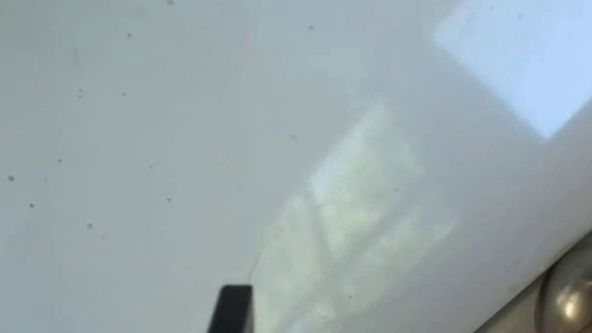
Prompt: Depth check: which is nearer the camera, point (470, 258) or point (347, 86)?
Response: point (347, 86)

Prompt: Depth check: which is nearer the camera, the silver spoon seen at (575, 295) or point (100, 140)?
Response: point (100, 140)

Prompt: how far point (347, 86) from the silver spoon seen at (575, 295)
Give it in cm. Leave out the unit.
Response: 16.3

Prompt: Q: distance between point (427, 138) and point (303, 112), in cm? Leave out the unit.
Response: 5.6

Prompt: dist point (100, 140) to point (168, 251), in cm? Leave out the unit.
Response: 5.9

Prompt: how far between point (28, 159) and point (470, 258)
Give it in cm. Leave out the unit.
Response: 20.6

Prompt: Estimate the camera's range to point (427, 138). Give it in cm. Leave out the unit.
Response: 29.8

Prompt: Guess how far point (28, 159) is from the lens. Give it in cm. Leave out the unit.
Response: 28.1

